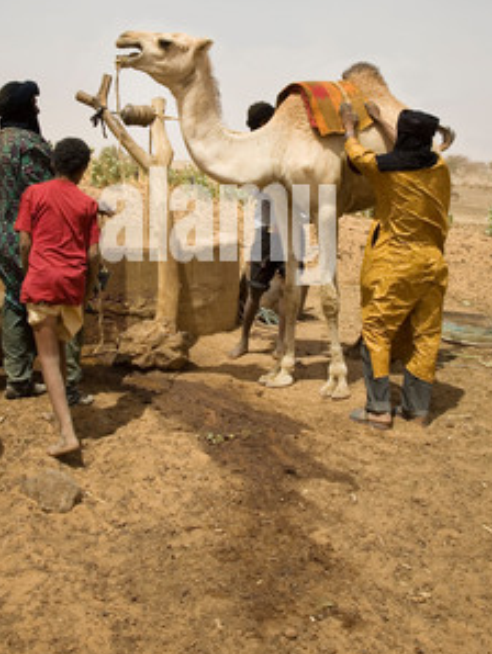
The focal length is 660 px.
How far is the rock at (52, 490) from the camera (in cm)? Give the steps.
Edge pixels: (22, 489), (82, 489)
Physical span ≈ 34.2 cm
Span in the image = 82 - 22 = 60 px
Depth = focal length × physical span / span in the image = 660 × 34.2 / 60 = 376.2 cm
